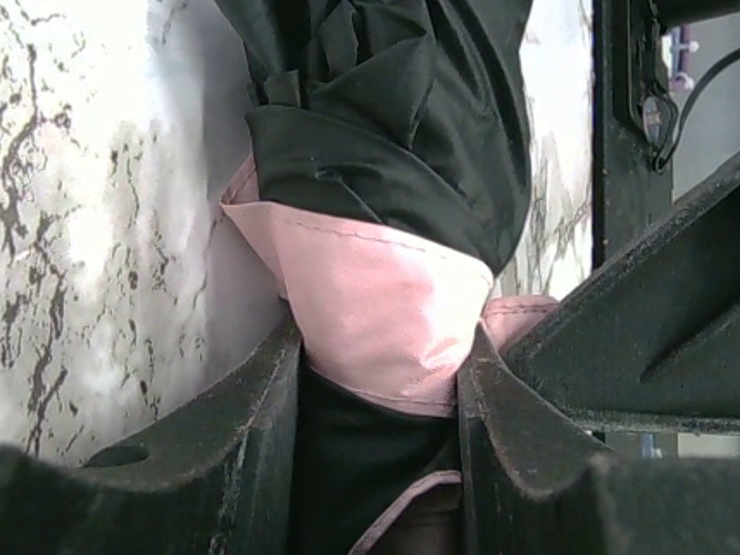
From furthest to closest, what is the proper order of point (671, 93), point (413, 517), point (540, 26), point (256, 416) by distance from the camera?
1. point (671, 93)
2. point (540, 26)
3. point (413, 517)
4. point (256, 416)

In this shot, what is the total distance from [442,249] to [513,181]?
0.105 ft

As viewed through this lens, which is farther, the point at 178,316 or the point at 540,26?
the point at 540,26

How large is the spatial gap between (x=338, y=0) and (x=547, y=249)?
171 millimetres

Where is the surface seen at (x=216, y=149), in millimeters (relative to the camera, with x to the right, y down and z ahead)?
(-31, -26, 139)

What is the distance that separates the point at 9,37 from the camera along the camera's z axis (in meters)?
0.107

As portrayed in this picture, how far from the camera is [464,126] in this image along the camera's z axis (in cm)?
13.0

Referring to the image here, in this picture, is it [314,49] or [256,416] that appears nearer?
[256,416]

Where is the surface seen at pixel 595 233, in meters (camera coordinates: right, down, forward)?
(0.114, -0.022, 0.332)

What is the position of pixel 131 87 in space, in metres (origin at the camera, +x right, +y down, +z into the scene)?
(-0.043, -0.035, 0.124)

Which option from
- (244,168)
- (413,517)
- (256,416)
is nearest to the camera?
(256,416)

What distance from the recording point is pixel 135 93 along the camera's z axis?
124mm

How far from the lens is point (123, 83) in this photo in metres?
0.122

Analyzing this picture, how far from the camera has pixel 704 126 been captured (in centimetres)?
51.2

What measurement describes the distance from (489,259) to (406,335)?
0.025 metres

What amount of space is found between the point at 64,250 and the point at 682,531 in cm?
10.6

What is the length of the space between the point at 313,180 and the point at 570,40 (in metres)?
0.235

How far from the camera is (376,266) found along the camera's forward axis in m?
0.117

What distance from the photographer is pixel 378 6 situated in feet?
0.413

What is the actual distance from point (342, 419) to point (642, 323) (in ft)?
0.230

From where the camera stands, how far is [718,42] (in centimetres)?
50.4

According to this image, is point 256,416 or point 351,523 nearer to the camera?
point 256,416

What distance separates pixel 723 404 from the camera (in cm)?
14.0
